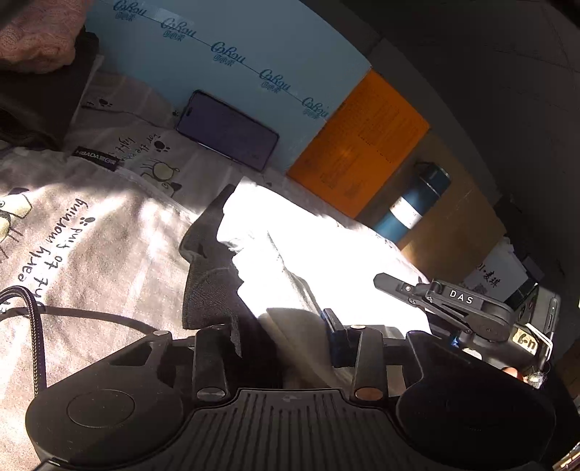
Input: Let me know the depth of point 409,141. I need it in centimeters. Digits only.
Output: 50.1
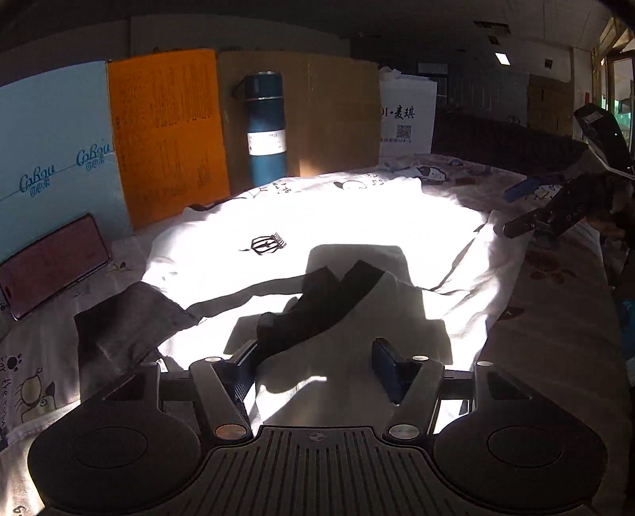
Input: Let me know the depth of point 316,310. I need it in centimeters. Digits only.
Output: 20.1
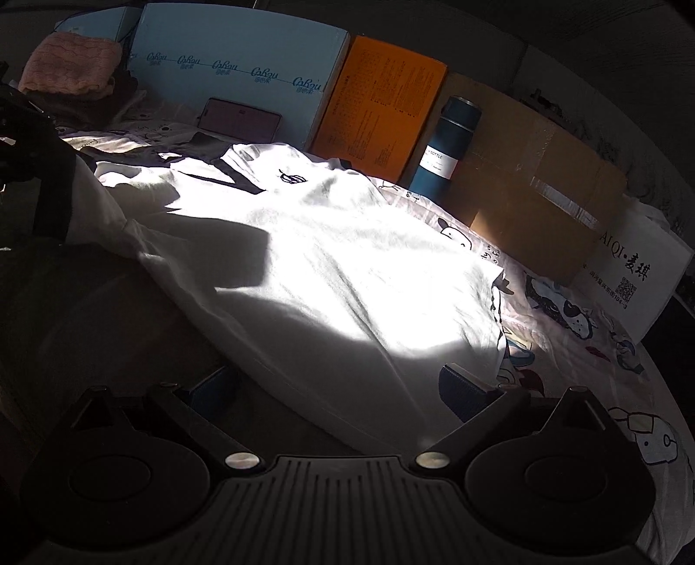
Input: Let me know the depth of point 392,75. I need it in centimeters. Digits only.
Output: 52.0
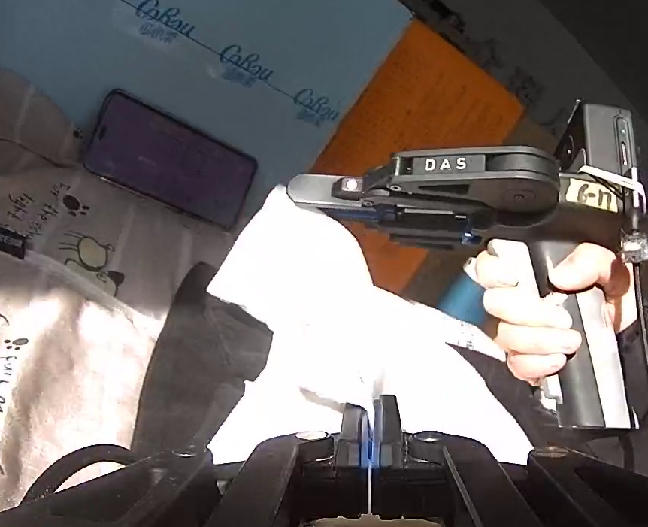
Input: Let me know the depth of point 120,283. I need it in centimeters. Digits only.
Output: 30.2
